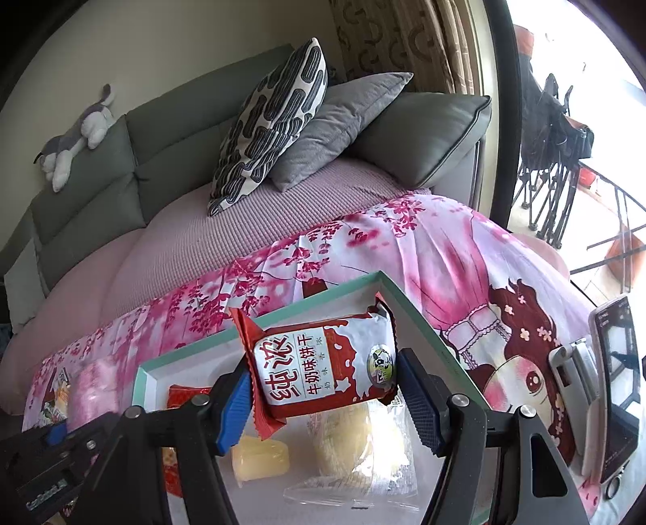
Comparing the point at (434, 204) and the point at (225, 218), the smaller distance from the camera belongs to the point at (434, 204).
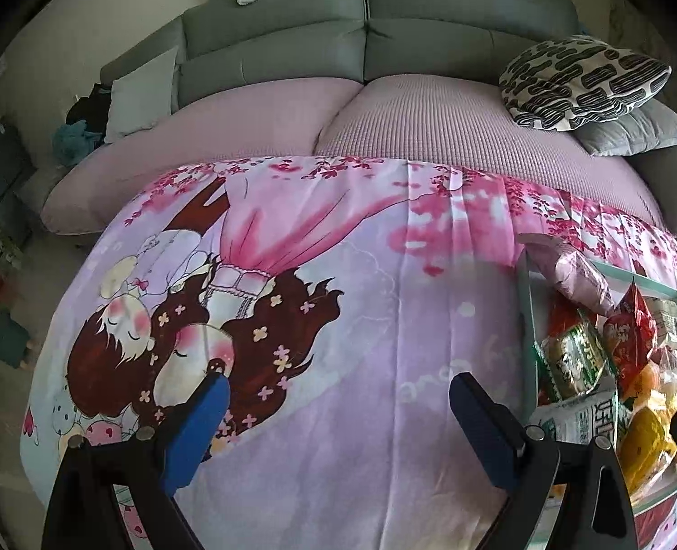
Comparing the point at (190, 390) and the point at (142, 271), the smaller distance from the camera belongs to the point at (190, 390).
